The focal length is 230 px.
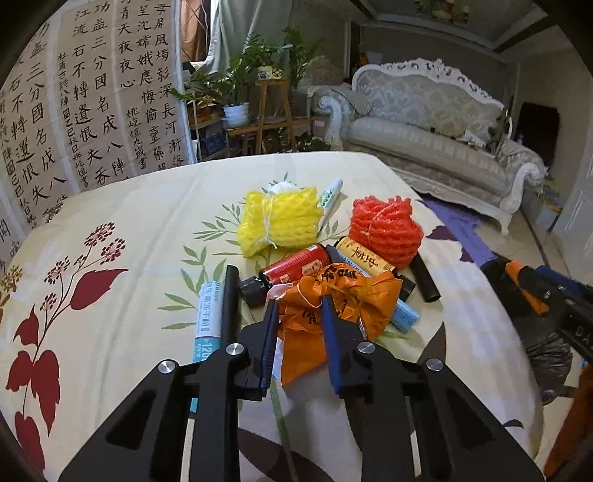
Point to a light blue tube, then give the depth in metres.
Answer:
(206, 319), 0.139 metres

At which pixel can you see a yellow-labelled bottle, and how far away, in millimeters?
(365, 258), 167 millimeters

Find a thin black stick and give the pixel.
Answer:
[230, 304]

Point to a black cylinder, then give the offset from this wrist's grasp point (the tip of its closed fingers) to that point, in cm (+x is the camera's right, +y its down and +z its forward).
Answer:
(424, 278), offset (10.4, -1.0, 3.6)

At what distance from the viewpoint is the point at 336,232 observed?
0.732ft

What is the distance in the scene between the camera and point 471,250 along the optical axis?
3.603ft

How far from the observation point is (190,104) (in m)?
1.013

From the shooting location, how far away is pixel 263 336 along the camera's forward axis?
0.284 feet

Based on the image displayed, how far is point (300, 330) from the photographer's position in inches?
4.63

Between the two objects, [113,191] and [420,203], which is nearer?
[420,203]

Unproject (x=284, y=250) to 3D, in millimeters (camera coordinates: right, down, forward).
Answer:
(-13, 1, 200)

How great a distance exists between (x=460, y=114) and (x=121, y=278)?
238.0 centimetres

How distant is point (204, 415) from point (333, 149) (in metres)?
1.809

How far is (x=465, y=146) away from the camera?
119.0 centimetres

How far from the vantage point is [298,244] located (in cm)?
18.6

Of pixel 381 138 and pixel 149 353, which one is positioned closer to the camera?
pixel 149 353

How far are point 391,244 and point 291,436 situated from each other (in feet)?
0.484

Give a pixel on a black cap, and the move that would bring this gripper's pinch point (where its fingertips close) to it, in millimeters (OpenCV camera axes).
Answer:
(252, 291), offset (-32, -6, 18)

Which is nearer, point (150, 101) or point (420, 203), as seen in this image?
point (420, 203)

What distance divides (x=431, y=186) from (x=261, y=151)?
1.206m

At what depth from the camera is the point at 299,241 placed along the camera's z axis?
18.4cm

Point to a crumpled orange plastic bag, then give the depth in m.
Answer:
(335, 297), 0.121 m

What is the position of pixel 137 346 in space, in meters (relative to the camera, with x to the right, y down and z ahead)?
(-0.121, 0.072, 0.125)
